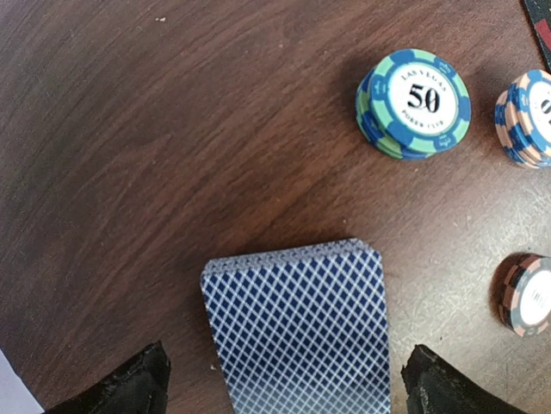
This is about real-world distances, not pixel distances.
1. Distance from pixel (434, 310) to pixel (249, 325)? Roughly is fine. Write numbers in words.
seventy-eight millimetres
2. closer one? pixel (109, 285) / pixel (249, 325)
pixel (249, 325)
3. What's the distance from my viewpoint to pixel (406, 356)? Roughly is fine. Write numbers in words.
one hundred ten millimetres
